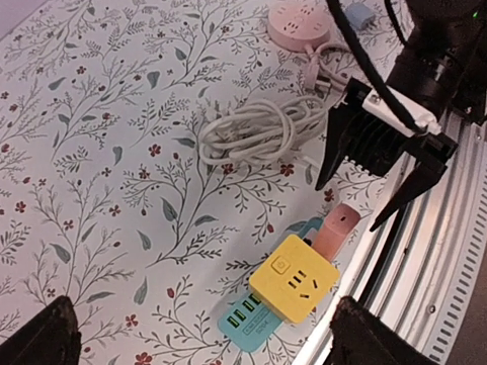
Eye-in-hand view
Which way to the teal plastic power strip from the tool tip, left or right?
Right
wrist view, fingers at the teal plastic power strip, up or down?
Down
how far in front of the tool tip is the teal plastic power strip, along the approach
138 mm
